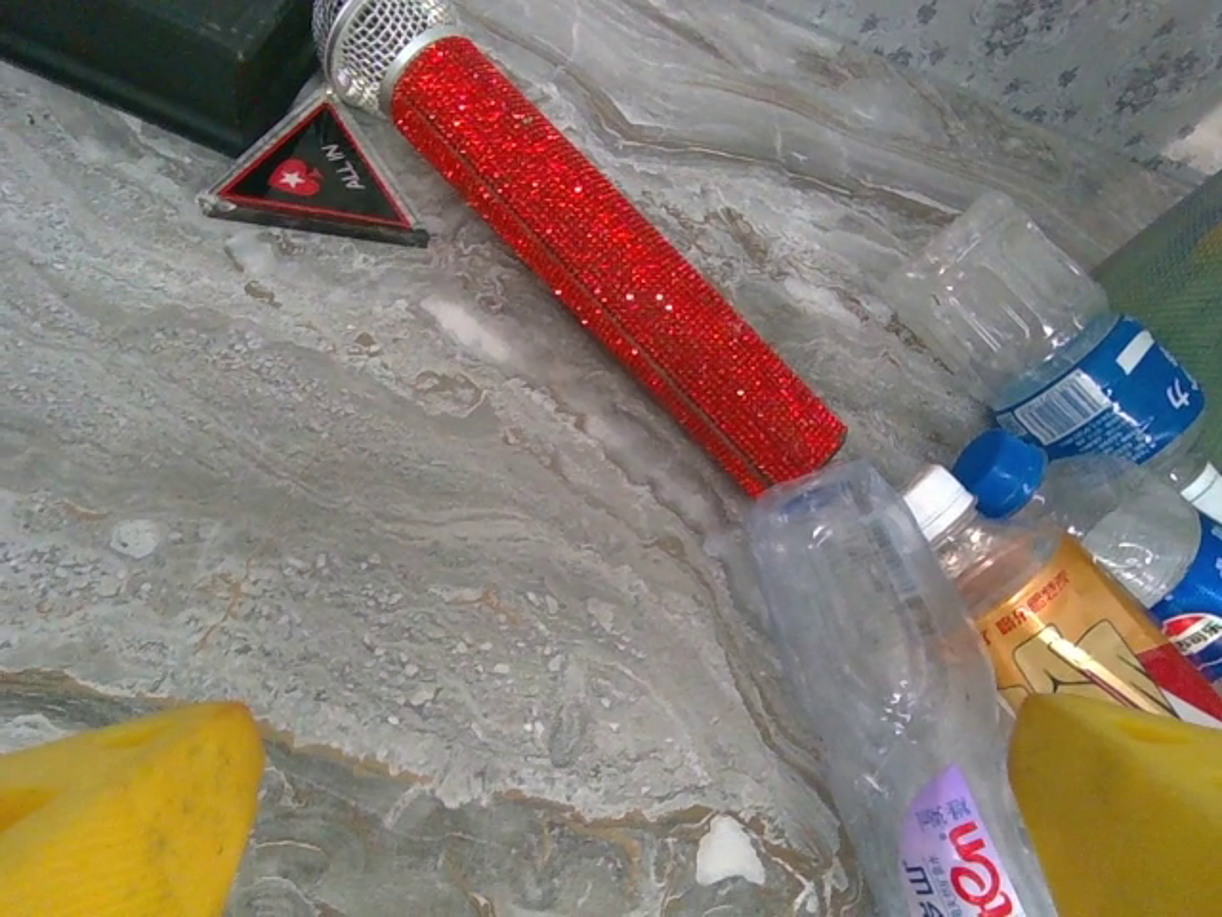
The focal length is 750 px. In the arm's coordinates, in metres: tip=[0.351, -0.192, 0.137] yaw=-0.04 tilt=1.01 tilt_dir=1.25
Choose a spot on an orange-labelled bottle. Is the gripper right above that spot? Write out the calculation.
Orange-labelled bottle: pixel (1060, 631)
Spot straight below the gripper: (446, 807)
Gap right in the image ≈ 0.164 m
Gap up in the image ≈ 0.048 m
Image right, in the arm's axes = (cos(yaw), sin(yaw)) = (cos(-0.04), sin(-0.04)) = (0.999, -0.040)
Image up, in the arm's axes = (-sin(yaw), cos(yaw)) = (0.040, 0.999)
Move = gap right × image right + gap up × image up = 0.164 × (0.999, -0.040) + 0.048 × (0.040, 0.999) = (0.166, 0.041) m
Goal = tip + move = (0.351, -0.192) + (0.166, 0.041) = (0.517, -0.151) m
Length of the move = √(0.166² + 0.041²) = 0.171 m
Lined up (within 0.02 m)? 0.171 ≥ 0.02, so no
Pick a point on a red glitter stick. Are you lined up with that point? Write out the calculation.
Red glitter stick: pixel (611, 249)
Spot straight below the gripper: (446, 807)
Gap right in the image ≈ 0.027 m
Gap up in the image ≈ 0.161 m
Image right, in the arm's axes = (cos(yaw), sin(yaw)) = (cos(-0.04), sin(-0.04)) = (0.999, -0.040)
Image up, in the arm's axes = (-sin(yaw), cos(yaw)) = (0.040, 0.999)
Move = gap right × image right + gap up × image up = 0.027 × (0.999, -0.040) + 0.161 × (0.040, 0.999) = (0.033, 0.160) m
Goal = tip + move = (0.351, -0.192) + (0.033, 0.160) = (0.384, -0.032) m
Length of the move = √(0.033² + 0.160²) = 0.163 m
Lined up (within 0.02 m)? 0.163 ≥ 0.02, so no
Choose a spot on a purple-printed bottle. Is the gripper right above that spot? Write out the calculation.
Purple-printed bottle: pixel (879, 650)
Spot straight below the gripper: (446, 807)
Gap right in the image ≈ 0.103 m
Gap up in the image ≈ 0.039 m
Image right, in the arm's axes = (cos(yaw), sin(yaw)) = (cos(-0.04), sin(-0.04)) = (0.999, -0.040)
Image up, in the arm's axes = (-sin(yaw), cos(yaw)) = (0.040, 0.999)
Move = gap right × image right + gap up × image up = 0.103 × (0.999, -0.040) + 0.039 × (0.040, 0.999) = (0.104, 0.035) m
Goal = tip + move = (0.351, -0.192) + (0.104, 0.035) = (0.455, -0.157) m
Length of the move = √(0.104² + 0.035²) = 0.110 m
Lined up (within 0.02 m)? 0.110 ≥ 0.02, so no
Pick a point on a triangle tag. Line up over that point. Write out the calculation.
Triangle tag: pixel (317, 182)
Spot straight below the gripper: (446, 807)
Gap right in the image ≈ -0.065 m
Gap up in the image ≈ 0.184 m
Image right, in the arm's axes = (cos(yaw), sin(yaw)) = (cos(-0.04), sin(-0.04)) = (0.999, -0.040)
Image up, in the arm's axes = (-sin(yaw), cos(yaw)) = (0.040, 0.999)
Move = gap right × image right + gap up × image up = -0.065 × (0.999, -0.040) + 0.184 × (0.040, 0.999) = (-0.058, 0.186) m
Goal = tip + move = (0.351, -0.192) + (-0.058, 0.186) = (0.293, -0.006) m
Length of the move = √((-0.058)² + 0.186²) = 0.195 m
Lined up before moving (within 0.02 m)? 0.195 ≥ 0.02, so no
